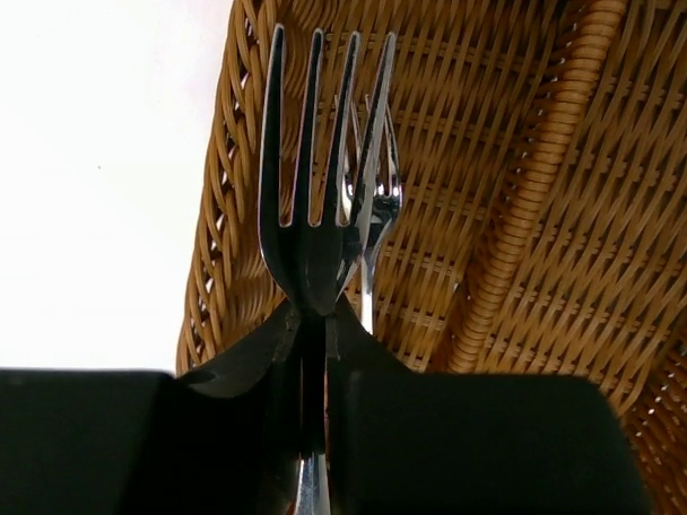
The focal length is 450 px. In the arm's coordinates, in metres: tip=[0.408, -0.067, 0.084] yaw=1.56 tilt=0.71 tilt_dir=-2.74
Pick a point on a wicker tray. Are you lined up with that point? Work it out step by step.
Wicker tray: pixel (535, 252)
Spot straight below the gripper: (361, 257)
Offset right in the picture ≈ 0.072 m
Offset up in the picture ≈ 0.007 m
Picture right, in the arm's axes = (cos(yaw), sin(yaw)) = (cos(1.56), sin(1.56)) = (0.011, 1.000)
Picture up, in the arm's axes = (-sin(yaw), cos(yaw)) = (-1.000, 0.011)
Move = offset right × picture right + offset up × picture up = 0.072 × (0.011, 1.000) + 0.007 × (-1.000, 0.011) = (-0.006, 0.072) m
Target = tip + move = (0.408, -0.067) + (-0.006, 0.072) = (0.402, 0.005) m
Length of the move = √((-0.006)² + 0.072²) = 0.072 m
Lined up (within 0.02 m)? 0.072 ≥ 0.02, so no
